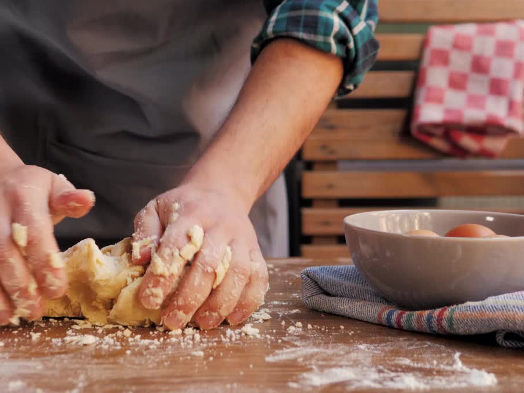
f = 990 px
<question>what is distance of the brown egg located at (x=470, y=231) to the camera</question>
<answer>918 millimeters</answer>
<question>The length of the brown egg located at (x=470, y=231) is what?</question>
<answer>45 millimeters</answer>
